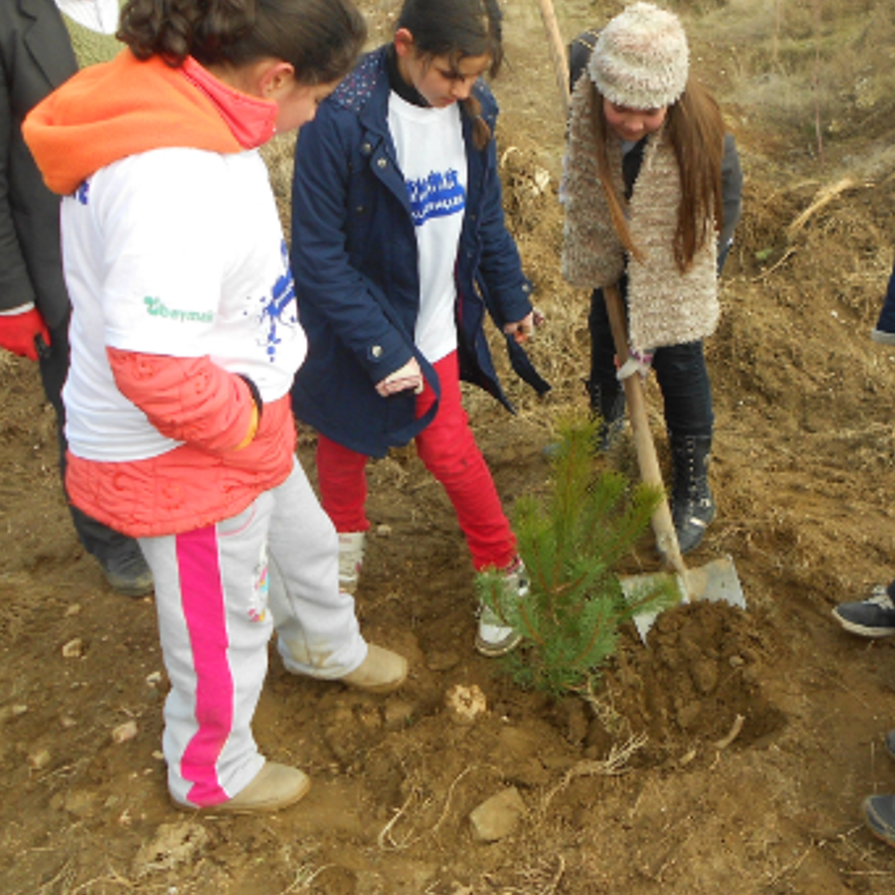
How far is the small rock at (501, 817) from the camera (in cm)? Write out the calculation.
Opposite edges: (472, 832), (523, 802)
Physical size: about 13.0 cm
Apparent size = sqrt((523 - 472)^2 + (832 - 802)^2) = 59 px
Focal length: about 1040 px
Depth = focal length * physical size / apparent size = 1040 * 13.0 / 59 = 229.2 cm
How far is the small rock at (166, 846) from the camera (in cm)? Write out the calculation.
Opposite edges: (137, 852), (207, 840)
Physical size: about 14.5 cm
Apparent size = sqrt((207 - 137)^2 + (852 - 840)^2) = 71 px
Depth = focal length * physical size / apparent size = 1040 * 14.5 / 71 = 212.4 cm
